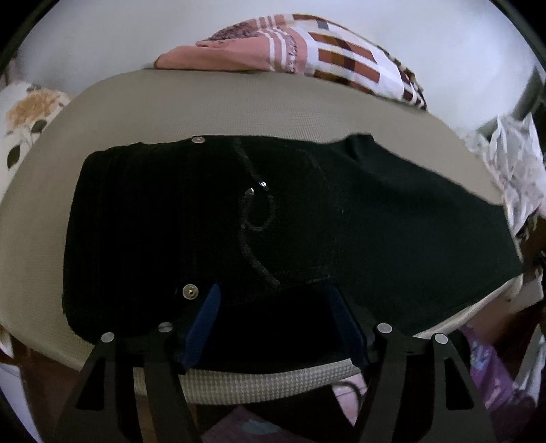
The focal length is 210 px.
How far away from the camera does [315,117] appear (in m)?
0.279

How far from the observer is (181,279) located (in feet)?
0.384

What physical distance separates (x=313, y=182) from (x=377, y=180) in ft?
0.251

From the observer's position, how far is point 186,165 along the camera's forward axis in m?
0.134

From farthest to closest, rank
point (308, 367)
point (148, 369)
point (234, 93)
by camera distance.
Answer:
point (234, 93)
point (308, 367)
point (148, 369)

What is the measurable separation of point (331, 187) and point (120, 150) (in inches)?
6.97

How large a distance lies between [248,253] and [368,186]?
0.429 feet

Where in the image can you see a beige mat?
[212, 102]

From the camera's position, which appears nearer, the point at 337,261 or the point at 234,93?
the point at 337,261

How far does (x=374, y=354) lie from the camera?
6.3 centimetres

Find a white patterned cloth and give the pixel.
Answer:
[515,170]

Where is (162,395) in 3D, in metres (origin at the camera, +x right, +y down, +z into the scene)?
(-0.032, 0.048, 0.040)

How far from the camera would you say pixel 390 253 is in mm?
163

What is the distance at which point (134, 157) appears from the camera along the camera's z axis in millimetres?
125

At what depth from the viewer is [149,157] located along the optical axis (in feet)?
0.423

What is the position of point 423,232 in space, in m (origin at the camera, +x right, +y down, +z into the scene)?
(0.161, 0.002, 0.184)

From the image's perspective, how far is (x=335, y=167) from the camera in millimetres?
180

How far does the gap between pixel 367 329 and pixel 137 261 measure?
130 millimetres

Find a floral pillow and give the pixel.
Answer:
(27,119)

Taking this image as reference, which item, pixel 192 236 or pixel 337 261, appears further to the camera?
pixel 337 261
